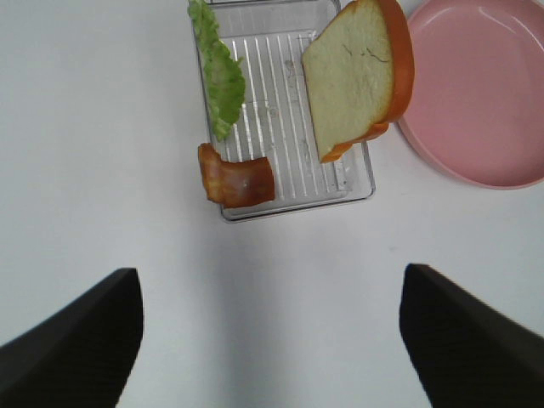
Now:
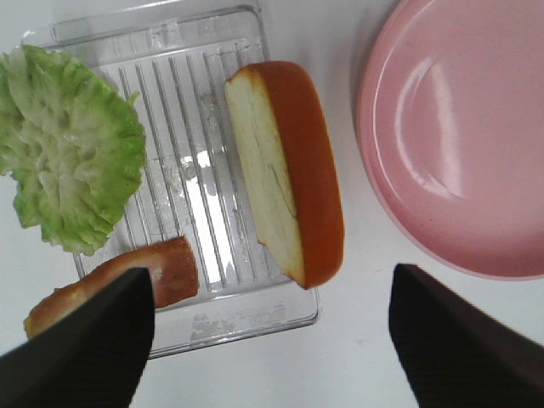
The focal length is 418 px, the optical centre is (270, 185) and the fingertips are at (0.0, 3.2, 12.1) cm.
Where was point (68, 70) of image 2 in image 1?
[212, 27]
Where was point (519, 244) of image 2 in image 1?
[505, 173]
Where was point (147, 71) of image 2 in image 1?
[250, 44]
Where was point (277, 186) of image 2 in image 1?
[370, 59]
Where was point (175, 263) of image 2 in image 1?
[259, 175]
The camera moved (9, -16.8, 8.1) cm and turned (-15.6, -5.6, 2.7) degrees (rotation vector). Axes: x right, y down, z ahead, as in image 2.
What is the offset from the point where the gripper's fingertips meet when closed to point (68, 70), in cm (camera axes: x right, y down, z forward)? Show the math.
Same point in image 1: (212, 27)
Lens distortion: small
Corrected for the turn = (212, 27) rotated by (15.6, 5.6, -2.7) degrees = (236, -117)
Parallax in y = -117 - 70 = -187 px
Pixels from centre = -117 - 185 = -302 px
Depth = (focal length · move down - pixels from centre · move ahead) / parallax = (418 · (-16.8) - (-302) · 8.1) / (-187) = (-7022.4 - (-2446.2)) / (-187) = -4576.2 / (-187) = 24.5 cm
Right of the camera ≈ -11.6 cm
Down from the camera ≈ -6.6 cm
Offset = (right, down, depth) - fingertips = (-11.6, -6.6, 24.5) - (0.0, 3.2, 12.1) = (-11.6, -9.8, 12.4) cm
Would closing now pinch that exact spot? no
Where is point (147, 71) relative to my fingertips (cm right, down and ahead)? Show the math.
Same point in image 1: (250, 44)
Lens distortion: small
Corrected for the turn = (250, 44) rotated by (15.6, 5.6, -2.7) degrees = (281, -99)
Parallax in y = -99 - 71 = -170 px
Pixels from centre = -99 - 185 = -284 px
Depth = (focal length · move down - pixels from centre · move ahead) / parallax = (418 · (-16.8) - (-284) · 8.1) / (-170) = (-7022.4 - (-2300.4)) / (-170) = -4722 / (-170) = 27.8 cm
Right of the camera = (x - centre x) · depth / focal length = (147 - 270) · 27.8 / 418 = -8.2 cm
Down from the camera = (y - centre y) · depth / focal length = (71 - 185) · 27.8 / 418 = -7.6 cm
Offset = (right, down, depth) - fingertips = (-8.2, -7.6, 27.8) - (0.0, 3.2, 12.1) = (-8.2, -10.8, 15.7) cm
Would closing now pinch that exact spot? no
